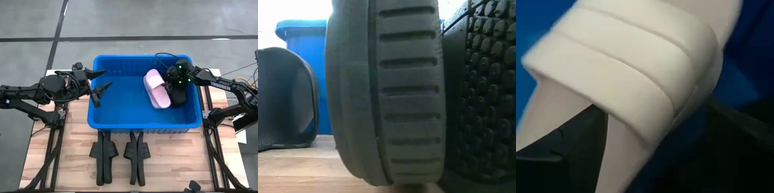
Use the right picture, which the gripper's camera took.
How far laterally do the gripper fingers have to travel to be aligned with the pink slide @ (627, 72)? left: 1.7 centimeters
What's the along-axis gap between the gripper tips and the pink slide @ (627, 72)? 0.9 centimeters
